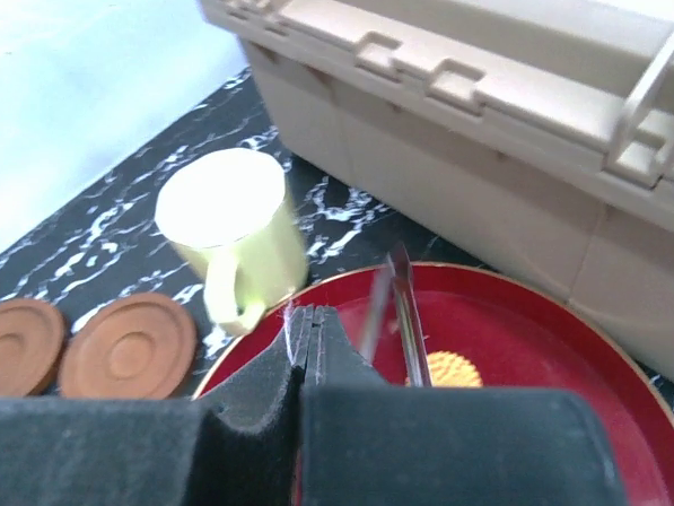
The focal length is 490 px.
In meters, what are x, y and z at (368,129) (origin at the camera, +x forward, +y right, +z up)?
(0.348, 0.022, 0.087)

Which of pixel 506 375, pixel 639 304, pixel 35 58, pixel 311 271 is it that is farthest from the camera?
pixel 35 58

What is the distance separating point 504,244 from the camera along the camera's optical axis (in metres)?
0.327

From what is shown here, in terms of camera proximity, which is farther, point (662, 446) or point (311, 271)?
point (311, 271)

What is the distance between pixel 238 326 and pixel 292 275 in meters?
0.066

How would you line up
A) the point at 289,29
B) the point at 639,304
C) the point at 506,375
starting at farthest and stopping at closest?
1. the point at 506,375
2. the point at 289,29
3. the point at 639,304

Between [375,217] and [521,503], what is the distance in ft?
1.303

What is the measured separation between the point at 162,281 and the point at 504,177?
0.968ft

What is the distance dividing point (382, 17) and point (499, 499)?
0.265m

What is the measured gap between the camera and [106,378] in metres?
0.369

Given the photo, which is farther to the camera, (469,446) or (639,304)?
(639,304)

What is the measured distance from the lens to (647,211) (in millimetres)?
192

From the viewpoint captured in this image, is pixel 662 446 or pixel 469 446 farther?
pixel 662 446

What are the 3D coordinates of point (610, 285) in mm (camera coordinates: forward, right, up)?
(272, 153, -18)

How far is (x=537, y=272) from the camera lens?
32.0cm

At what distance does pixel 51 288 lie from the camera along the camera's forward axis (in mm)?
444

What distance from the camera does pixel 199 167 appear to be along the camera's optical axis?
32.8cm

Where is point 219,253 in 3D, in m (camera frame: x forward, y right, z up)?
(0.291, -0.070, 0.000)

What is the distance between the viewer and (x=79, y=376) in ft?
1.222

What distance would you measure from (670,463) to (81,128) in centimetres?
59.8

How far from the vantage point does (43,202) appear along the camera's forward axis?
527mm

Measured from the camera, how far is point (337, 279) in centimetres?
36.1

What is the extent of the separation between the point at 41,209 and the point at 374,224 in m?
0.357
